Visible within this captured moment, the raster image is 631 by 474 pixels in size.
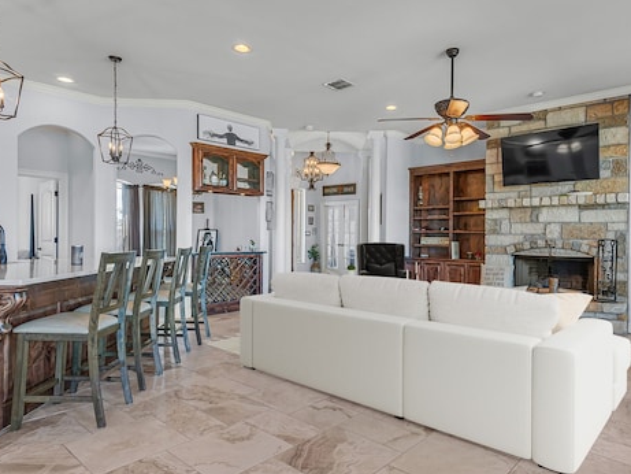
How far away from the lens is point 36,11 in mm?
3510

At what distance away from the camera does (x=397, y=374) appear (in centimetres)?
255

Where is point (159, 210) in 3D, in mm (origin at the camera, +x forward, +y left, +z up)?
(8698, 3007, 515)

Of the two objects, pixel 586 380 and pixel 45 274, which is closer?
pixel 586 380

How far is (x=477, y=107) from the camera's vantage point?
566cm

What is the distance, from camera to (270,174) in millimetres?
7033

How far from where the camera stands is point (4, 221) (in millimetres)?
5262

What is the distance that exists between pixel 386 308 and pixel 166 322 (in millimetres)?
2204

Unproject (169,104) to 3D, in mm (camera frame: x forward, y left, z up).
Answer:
(5823, 1886, 1719)

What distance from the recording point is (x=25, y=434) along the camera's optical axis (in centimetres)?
255

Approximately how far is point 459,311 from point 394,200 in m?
5.23

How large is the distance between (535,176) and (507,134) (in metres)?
0.73

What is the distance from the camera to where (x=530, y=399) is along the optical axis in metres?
2.01

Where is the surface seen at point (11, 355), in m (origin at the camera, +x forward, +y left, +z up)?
(2.67, 1.76, -0.69)

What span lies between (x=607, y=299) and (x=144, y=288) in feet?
16.2

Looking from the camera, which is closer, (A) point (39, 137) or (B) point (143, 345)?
(B) point (143, 345)

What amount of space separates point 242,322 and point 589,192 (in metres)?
4.40

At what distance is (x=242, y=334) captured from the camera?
3614 millimetres

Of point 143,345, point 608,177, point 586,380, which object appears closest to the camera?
point 586,380

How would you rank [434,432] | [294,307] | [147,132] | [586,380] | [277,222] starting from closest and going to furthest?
[586,380] < [434,432] < [294,307] < [147,132] < [277,222]

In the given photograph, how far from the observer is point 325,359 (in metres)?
2.98

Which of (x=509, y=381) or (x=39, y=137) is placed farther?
(x=39, y=137)

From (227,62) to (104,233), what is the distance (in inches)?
110
